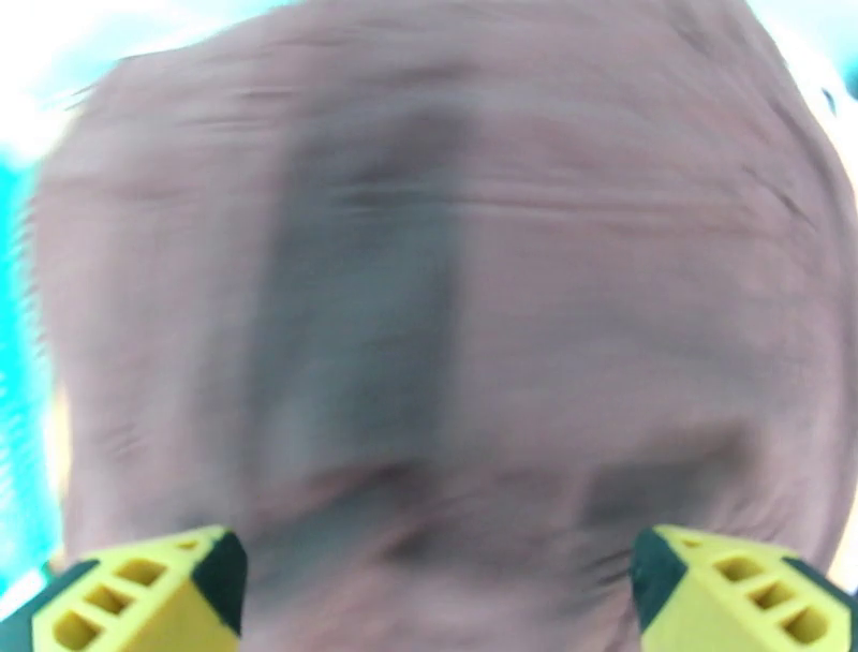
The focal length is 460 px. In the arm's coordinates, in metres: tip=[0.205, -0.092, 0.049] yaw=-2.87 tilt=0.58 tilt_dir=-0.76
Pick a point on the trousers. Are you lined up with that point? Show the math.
Trousers: at (449, 299)
Going straight down, the gripper lands at: (494, 503)
Offset right in the image: about -0.013 m
Offset up in the image: about 0.061 m
Image right, in the arm's axes = (cos(yaw), sin(yaw)) = (cos(-2.87), sin(-2.87)) = (-0.963, -0.268)
Image up, in the arm's axes = (-sin(yaw), cos(yaw)) = (0.268, -0.963)
Move = offset right * image right + offset up * image up = -0.013 * (-0.963, -0.268) + 0.061 * (0.268, -0.963) = (0.029, -0.055) m
New position = tip + move = (0.205, -0.092) + (0.029, -0.055) = (0.234, -0.147) m
Distance to move = sqrt(0.029^2 + (-0.055)^2) = 0.062 m
Lined up (within 0.02 m)? 0.062 >= 0.02, so no
